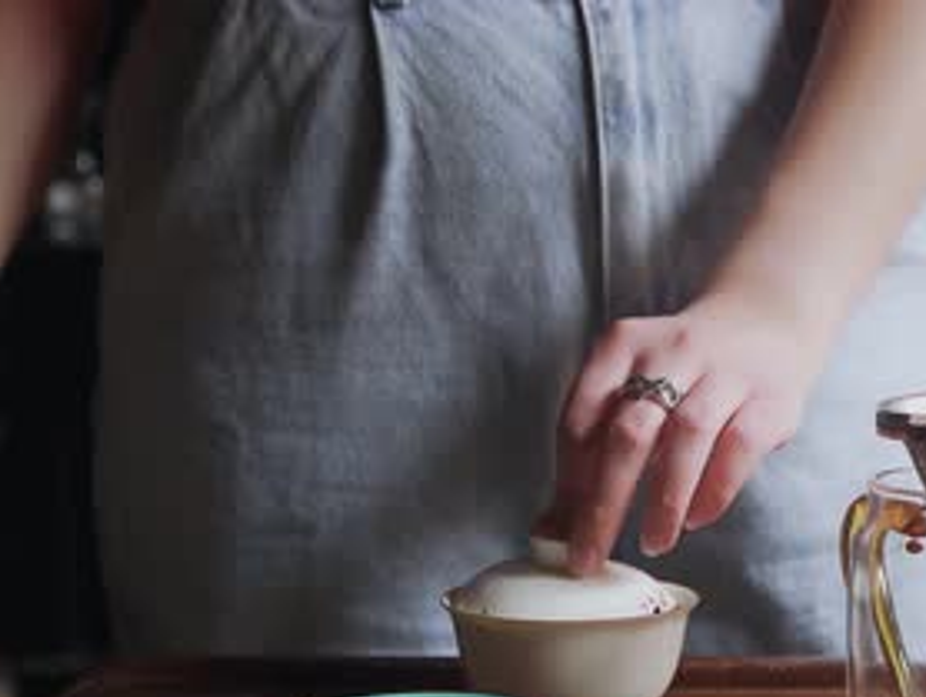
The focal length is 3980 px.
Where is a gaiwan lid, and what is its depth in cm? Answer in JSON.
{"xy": [561, 588], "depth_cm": 151.2}
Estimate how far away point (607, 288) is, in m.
1.722
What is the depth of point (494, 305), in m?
1.727
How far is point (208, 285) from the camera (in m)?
1.758
